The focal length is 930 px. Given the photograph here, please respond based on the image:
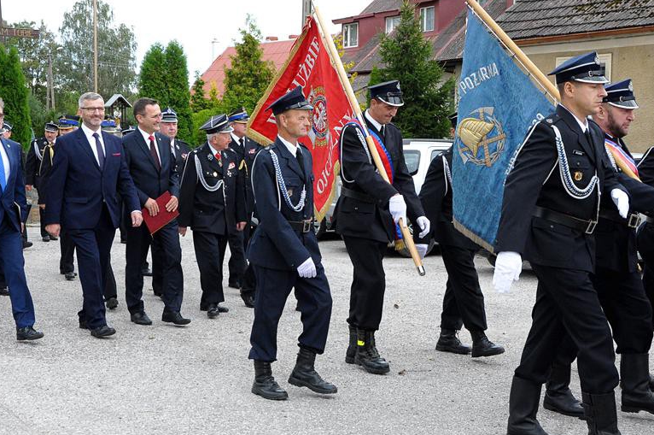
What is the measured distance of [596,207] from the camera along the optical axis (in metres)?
4.99

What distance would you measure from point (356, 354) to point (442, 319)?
93 centimetres

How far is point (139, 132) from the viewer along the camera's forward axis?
9.23m

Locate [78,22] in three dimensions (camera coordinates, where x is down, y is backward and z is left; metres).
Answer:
(-15.51, -74.54, 19.83)

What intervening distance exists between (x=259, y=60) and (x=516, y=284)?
24.8 meters

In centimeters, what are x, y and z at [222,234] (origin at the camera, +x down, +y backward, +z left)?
(17, -925, 104)

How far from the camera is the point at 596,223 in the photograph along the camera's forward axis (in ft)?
16.5

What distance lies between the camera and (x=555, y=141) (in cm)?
488

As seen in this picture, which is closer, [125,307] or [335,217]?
[335,217]

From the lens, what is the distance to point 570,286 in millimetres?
4833

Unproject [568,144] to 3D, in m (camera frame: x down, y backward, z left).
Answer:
(-0.39, -4.90, -1.27)

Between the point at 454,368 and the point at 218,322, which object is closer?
the point at 454,368

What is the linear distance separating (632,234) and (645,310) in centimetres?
49

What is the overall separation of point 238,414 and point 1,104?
12.6ft

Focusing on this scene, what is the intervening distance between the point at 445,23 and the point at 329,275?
3107 centimetres

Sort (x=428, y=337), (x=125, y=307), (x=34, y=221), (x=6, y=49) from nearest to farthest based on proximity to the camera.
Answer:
1. (x=428, y=337)
2. (x=125, y=307)
3. (x=34, y=221)
4. (x=6, y=49)

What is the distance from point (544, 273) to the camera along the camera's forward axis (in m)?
4.93

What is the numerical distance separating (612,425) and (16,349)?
4755 mm

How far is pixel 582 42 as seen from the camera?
18.9m

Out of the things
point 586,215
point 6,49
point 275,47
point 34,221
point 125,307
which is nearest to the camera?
point 586,215

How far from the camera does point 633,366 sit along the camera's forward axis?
5.71 meters

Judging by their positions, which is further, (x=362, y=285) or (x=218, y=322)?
(x=218, y=322)

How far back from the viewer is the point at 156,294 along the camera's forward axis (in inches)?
403
